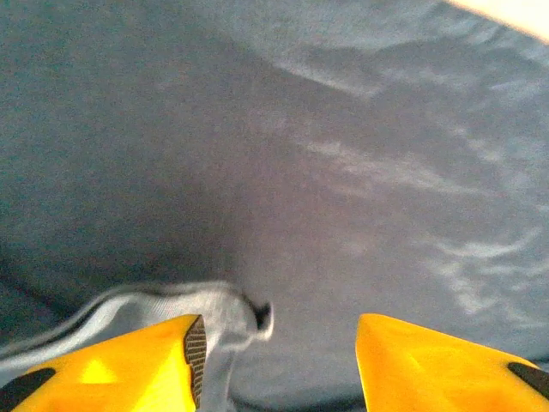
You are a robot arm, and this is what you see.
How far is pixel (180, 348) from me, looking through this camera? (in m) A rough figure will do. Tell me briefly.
About 0.07 m.

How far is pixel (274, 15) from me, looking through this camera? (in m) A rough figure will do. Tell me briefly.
About 0.12 m.

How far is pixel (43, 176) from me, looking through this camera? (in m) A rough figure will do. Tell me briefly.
About 0.12 m.

